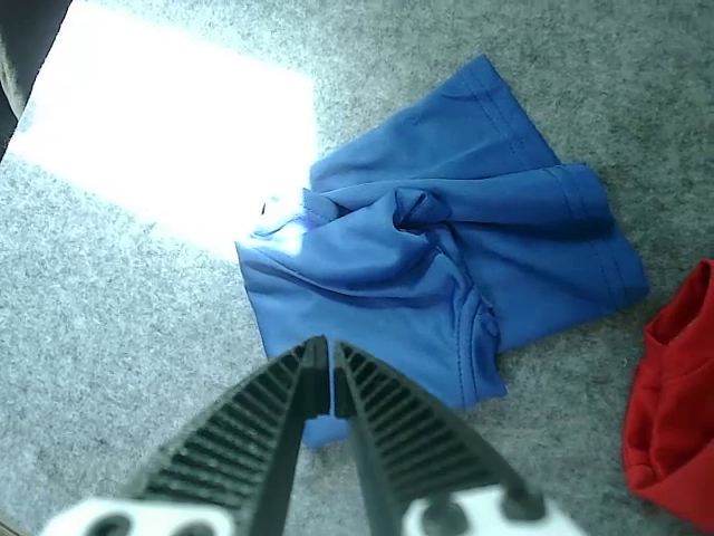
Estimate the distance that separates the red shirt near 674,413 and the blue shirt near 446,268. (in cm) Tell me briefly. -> Around 12.8 cm, point to point.
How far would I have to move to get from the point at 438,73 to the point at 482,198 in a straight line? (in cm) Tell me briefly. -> Estimated: 9.2 cm.
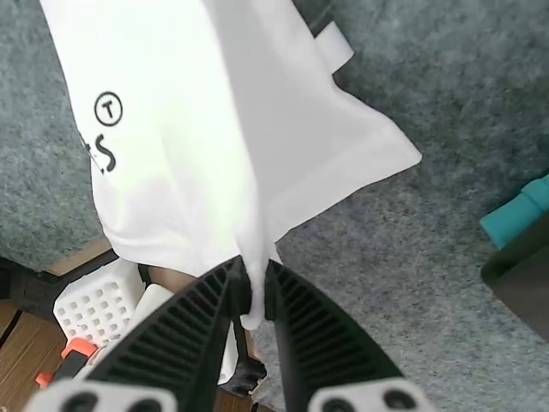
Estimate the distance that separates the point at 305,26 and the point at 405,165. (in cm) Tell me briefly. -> Around 6.3 cm, point to point.
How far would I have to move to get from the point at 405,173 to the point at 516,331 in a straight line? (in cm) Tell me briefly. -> Estimated: 11.7 cm.
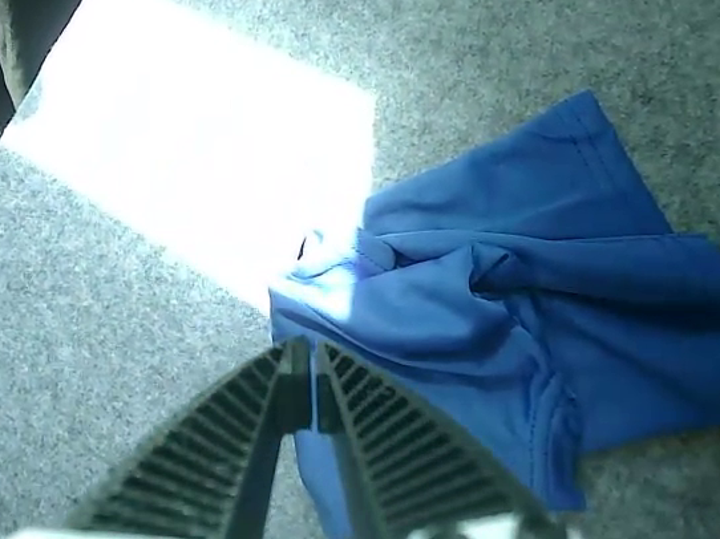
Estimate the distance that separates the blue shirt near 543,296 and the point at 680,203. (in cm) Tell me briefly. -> Around 8.1 cm, point to point.
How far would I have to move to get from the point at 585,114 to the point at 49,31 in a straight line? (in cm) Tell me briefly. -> Estimated: 34.4 cm.
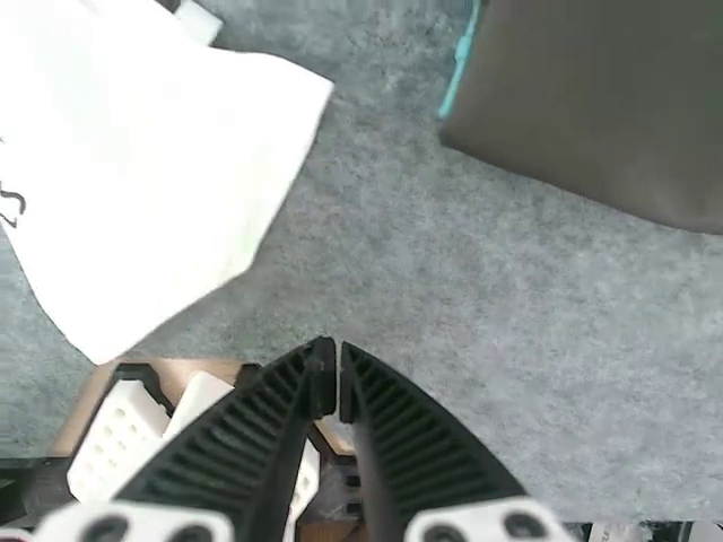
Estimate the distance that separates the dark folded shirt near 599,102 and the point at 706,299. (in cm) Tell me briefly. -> Around 12.5 cm, point to point.
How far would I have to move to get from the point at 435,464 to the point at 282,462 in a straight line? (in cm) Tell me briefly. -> Estimated: 2.9 cm.
